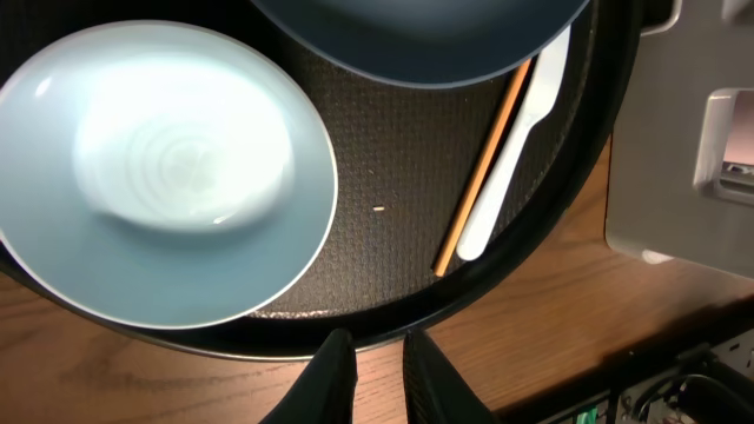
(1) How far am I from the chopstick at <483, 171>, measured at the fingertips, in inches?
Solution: 6.6 in
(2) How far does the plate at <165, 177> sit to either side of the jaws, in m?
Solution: Left: 0.101 m
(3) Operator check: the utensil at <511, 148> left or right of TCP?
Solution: Right
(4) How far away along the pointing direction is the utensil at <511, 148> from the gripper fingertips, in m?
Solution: 0.159 m
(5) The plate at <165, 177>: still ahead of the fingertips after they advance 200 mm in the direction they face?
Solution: Nope
